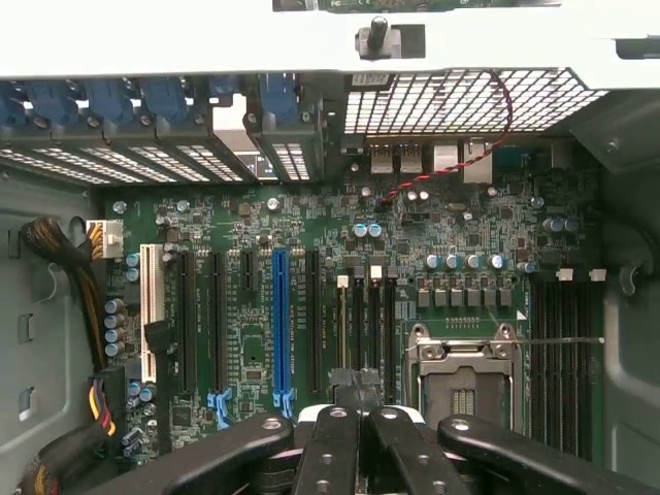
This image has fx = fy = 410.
What's the distance from my viewpoint to the empty socket at column 463, row 375? Roughly is fine.
0.26 metres
Looking at this photo, what's the depth of the surface at column 28, row 152? Roughly is fine.
0.17 metres
the surface at column 245, row 466 further from lens than the surface at column 153, row 326
Write 1 for yes and 0 for no.
0
Please tell me the depth of the surface at column 502, row 51 as seen from the camera. Roughly is fine.
0.11 metres
I want to know how far the surface at column 408, row 170 is from the camera. Roughly is fine.
0.25 metres
I'm trying to tell which is farther from the camera, the surface at column 198, row 116 or the surface at column 142, row 390.
The surface at column 142, row 390
